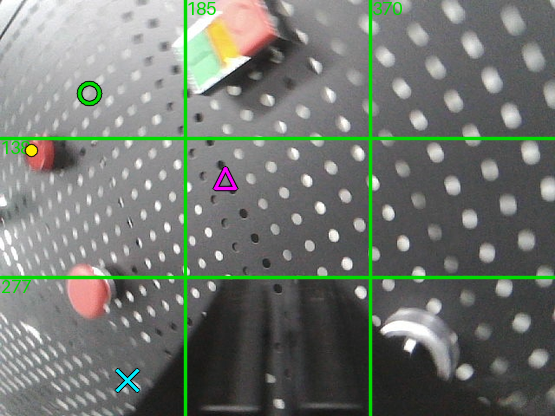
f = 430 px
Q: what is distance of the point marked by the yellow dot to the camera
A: 34.5cm.
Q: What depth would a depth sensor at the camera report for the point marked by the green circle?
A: 31.2cm.
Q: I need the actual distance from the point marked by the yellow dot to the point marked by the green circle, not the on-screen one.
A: 7.8cm.
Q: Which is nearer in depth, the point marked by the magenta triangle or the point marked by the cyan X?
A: The point marked by the magenta triangle.
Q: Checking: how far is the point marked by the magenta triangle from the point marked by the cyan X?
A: 19.6cm.
